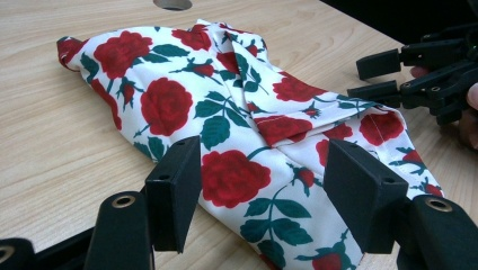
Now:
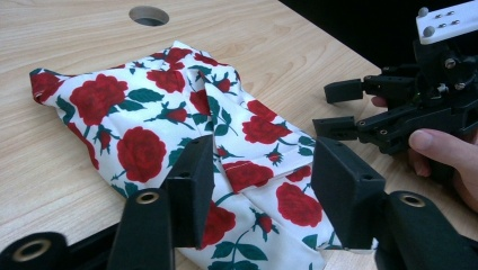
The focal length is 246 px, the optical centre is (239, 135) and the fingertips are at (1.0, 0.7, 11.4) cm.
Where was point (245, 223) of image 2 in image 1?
[282, 178]
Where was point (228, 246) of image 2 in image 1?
[263, 203]
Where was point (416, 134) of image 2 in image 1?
[476, 87]
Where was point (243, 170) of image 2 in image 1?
[277, 123]
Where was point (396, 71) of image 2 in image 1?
[439, 36]
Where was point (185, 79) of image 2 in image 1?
[211, 40]
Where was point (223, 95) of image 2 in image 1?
[252, 55]
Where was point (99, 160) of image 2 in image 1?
[122, 117]
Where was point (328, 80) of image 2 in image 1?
[359, 59]
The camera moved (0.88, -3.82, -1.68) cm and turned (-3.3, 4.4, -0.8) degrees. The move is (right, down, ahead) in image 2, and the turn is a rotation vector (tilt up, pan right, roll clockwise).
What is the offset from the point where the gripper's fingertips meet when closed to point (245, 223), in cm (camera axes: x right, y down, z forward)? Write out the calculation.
Match in image 1: (282, 178)
Lens distortion: small
Corrected for the turn = (282, 178) rotated by (3.3, -4.4, 0.8) degrees = (262, 164)
Shift in y = 164 − 223 = -59 px
Pixels from centre = 164 − 135 = 29 px
Depth = (focal length × move down − pixels from centre × move ahead) ÷ shift = (246 × (-3.82) − 29 × (-1.68)) ÷ (-59) = (-939.72 − (-48.72)) ÷ (-59) = -891 ÷ (-59) = 15.1 cm
Right of the camera = (x − centre x) × depth ÷ focal length = (245 − 239) × 15.1 ÷ 246 = 0.4 cm
Down from the camera = (y − centre y) × depth ÷ focal length = (223 − 135) × 15.1 ÷ 246 = 5.4 cm
Offset = (right, down, depth) − fingertips = (0.4, 5.4, 15.1) − (1.0, 0.7, 11.4) = (-0.6, 4.7, 3.7) cm
If I closed now, would that point be between the fingertips? no
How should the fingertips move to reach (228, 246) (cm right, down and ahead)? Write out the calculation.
Match in image 1: (263, 203)
Lens distortion: small
Corrected for the turn = (263, 203) rotated by (3.3, -4.4, 0.8) degrees = (243, 188)
Shift in y = 188 − 246 = -58 px
Pixels from centre = 188 − 135 = 53 px
Depth = (focal length × move down − pixels from centre × move ahead) ÷ shift = (246 × (-3.82) − 53 × (-1.68)) ÷ (-58) = (-939.72 − (-89.04)) ÷ (-58) = -850.68 ÷ (-58) = 14.7 cm
Right of the camera = (x − centre x) × depth ÷ focal length = (228 − 239) × 14.7 ÷ 246 = -0.7 cm
Down from the camera = (y − centre y) × depth ÷ focal length = (246 − 135) × 14.7 ÷ 246 = 6.6 cm
Offset = (right, down, depth) − fingertips = (-0.7, 6.6, 14.7) − (1.0, 0.7, 11.4) = (-1.7, 5.9, 3.3) cm
If I closed now, would that point be between the fingertips? no
